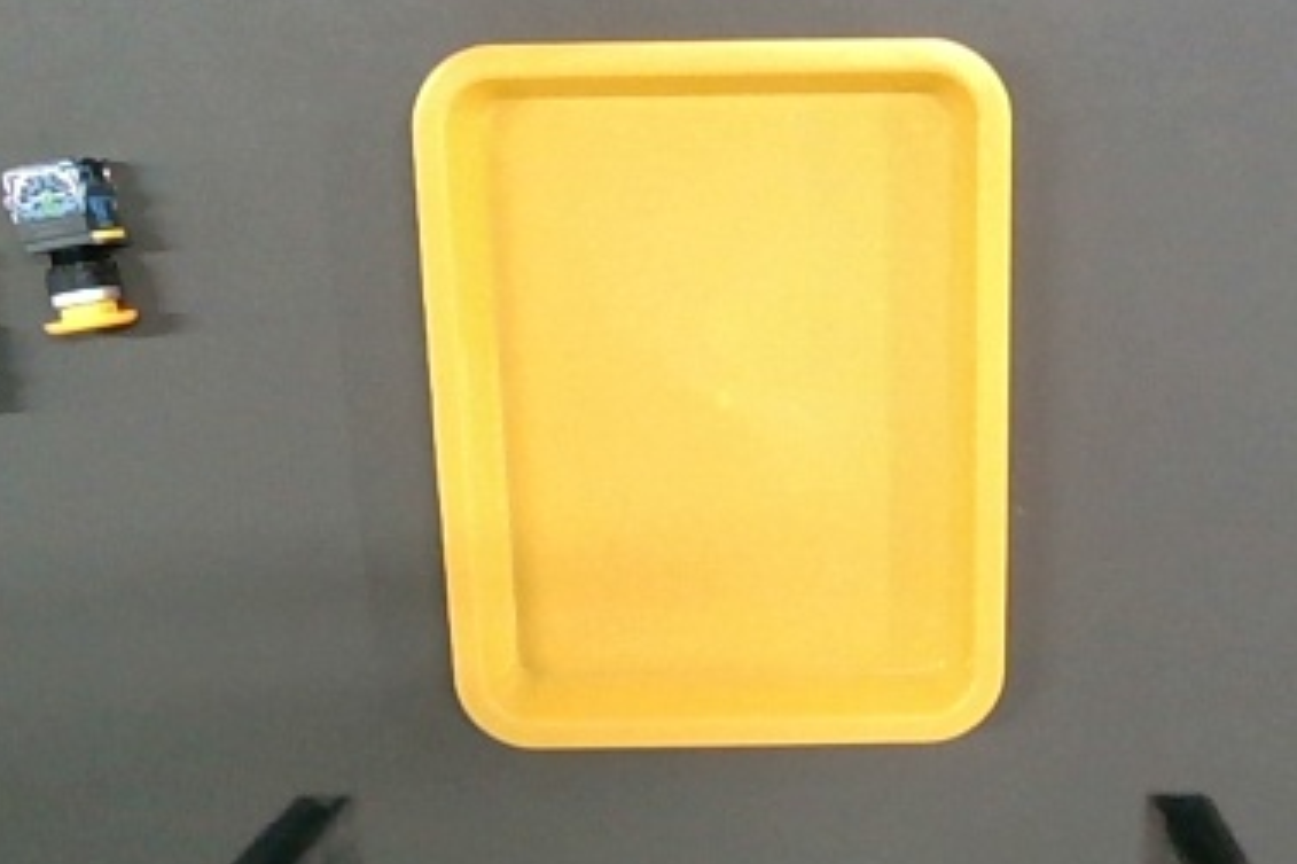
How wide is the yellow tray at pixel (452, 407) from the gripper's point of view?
26.9 cm

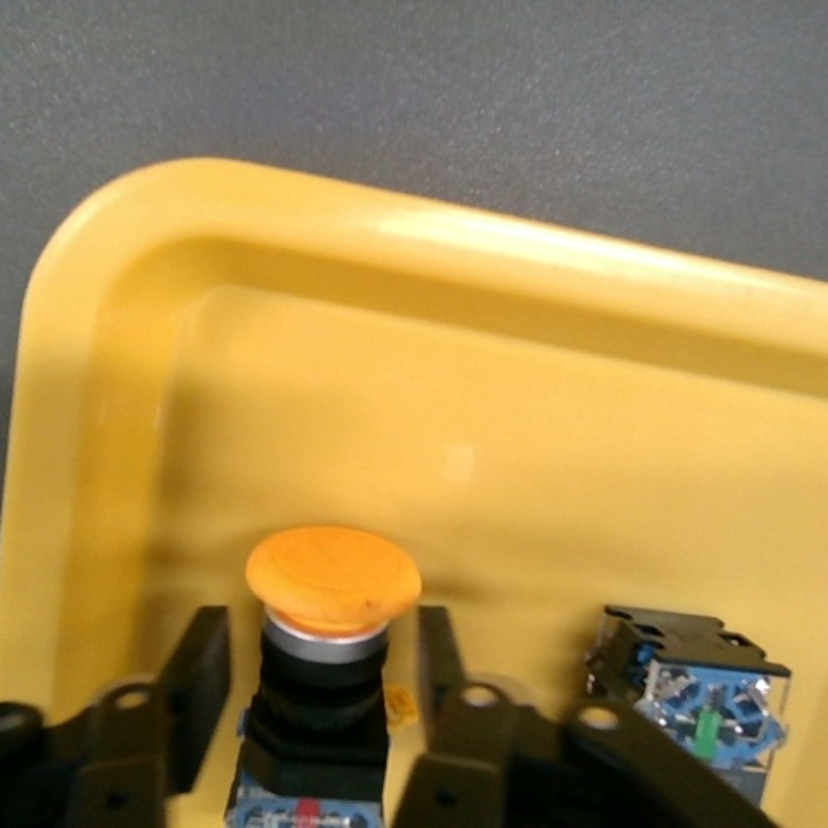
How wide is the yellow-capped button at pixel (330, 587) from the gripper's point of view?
3.8 cm

